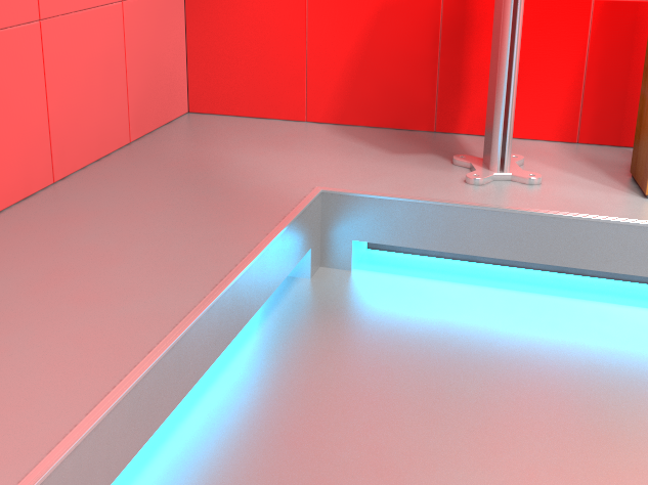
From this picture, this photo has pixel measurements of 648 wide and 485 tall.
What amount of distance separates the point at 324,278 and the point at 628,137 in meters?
1.24

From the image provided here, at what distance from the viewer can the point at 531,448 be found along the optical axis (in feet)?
6.39

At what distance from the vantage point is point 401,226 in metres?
2.70

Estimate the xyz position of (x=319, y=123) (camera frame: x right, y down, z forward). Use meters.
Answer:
(-0.02, -0.46, 3.50)

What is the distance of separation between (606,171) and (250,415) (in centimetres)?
153

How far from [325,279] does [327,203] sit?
23 cm

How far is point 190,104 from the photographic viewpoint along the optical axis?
363cm

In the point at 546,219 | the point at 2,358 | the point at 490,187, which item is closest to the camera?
the point at 2,358

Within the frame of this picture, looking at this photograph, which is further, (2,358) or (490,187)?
(490,187)

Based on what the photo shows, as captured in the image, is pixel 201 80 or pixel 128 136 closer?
pixel 128 136

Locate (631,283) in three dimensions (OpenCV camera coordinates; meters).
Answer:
(0.90, 0.12, 2.75)

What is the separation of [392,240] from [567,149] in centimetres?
84

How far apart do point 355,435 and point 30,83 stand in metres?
1.40

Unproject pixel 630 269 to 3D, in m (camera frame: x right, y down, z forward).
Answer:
(0.83, 0.07, 2.56)

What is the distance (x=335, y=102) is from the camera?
3.45m

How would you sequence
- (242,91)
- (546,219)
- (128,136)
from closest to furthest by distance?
(546,219)
(128,136)
(242,91)

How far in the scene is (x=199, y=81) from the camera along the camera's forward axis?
358 centimetres

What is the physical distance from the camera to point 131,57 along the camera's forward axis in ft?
10.3

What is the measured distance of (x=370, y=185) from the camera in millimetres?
2778

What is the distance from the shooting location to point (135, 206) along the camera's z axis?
2571 millimetres

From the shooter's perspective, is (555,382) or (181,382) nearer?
(181,382)

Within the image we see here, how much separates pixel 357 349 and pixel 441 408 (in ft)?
1.06

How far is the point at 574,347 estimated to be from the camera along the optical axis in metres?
2.37
